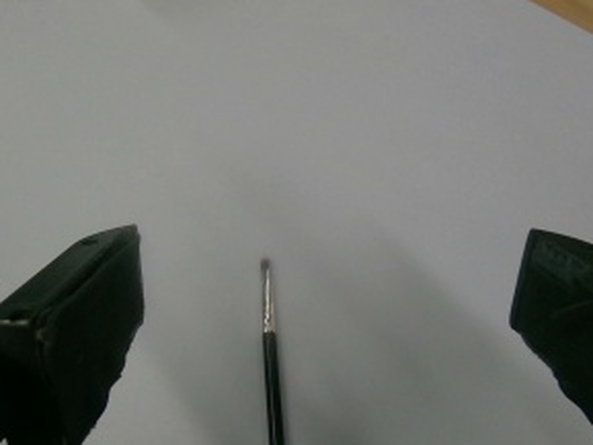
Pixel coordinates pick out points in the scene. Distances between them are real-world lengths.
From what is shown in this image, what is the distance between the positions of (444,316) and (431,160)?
0.09m

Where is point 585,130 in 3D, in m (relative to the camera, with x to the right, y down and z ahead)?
(0.170, -0.054, 0.267)

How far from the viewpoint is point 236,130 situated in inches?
9.99

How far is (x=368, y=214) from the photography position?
0.23m

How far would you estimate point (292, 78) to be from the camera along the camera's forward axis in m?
0.28

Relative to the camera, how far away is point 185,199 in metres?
0.23

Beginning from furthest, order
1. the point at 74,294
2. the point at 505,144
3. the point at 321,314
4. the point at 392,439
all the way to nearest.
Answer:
1. the point at 505,144
2. the point at 321,314
3. the point at 392,439
4. the point at 74,294

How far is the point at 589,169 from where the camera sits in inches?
9.88

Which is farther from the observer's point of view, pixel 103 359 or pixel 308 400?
pixel 308 400

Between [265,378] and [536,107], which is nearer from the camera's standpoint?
[265,378]

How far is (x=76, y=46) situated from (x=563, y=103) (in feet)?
1.02

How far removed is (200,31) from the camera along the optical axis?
0.30 metres

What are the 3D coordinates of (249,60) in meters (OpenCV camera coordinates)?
(-0.030, -0.104, 0.286)

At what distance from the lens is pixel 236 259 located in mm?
210

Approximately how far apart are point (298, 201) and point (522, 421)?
0.14 m

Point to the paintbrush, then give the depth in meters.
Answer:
[271,374], 0.182 meters

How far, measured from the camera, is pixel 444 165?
24.8 cm

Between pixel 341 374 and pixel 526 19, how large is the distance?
11.41 inches
